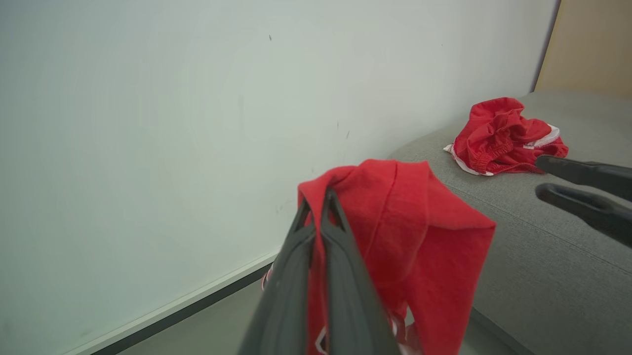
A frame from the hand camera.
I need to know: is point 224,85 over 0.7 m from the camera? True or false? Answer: false
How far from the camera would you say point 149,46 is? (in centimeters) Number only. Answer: 36.1
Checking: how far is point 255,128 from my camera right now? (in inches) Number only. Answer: 20.0
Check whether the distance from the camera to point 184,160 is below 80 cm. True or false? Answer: true
